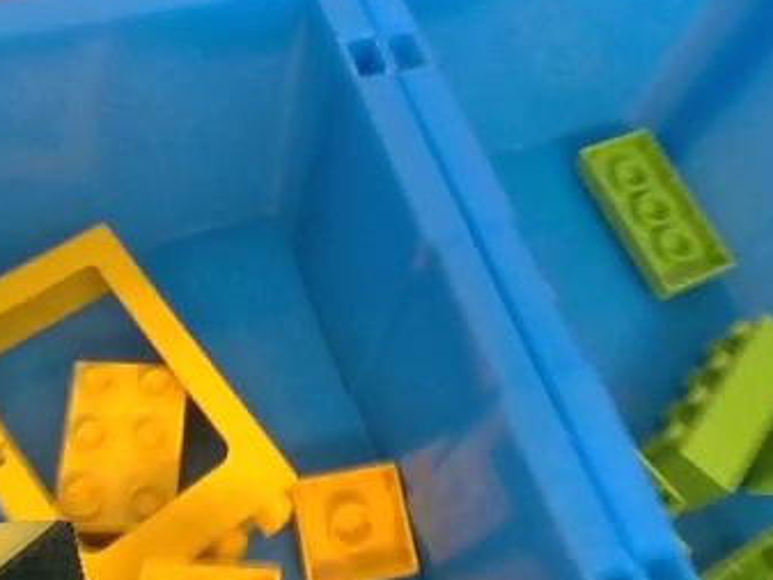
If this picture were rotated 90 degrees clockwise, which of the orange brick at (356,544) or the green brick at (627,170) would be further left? The orange brick
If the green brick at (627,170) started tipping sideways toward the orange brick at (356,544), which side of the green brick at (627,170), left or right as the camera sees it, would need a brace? Left
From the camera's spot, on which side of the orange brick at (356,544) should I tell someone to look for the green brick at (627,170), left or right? Right
